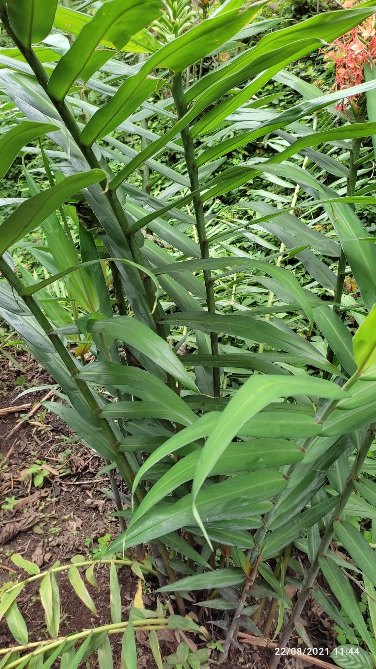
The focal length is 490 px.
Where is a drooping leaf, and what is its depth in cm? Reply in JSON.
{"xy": [248, 409], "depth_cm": 64.5}
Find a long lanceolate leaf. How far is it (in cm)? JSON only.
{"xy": [164, 59], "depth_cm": 86.3}
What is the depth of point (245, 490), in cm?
106.9
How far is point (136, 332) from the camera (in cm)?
100.9
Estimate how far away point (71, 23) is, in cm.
100.8
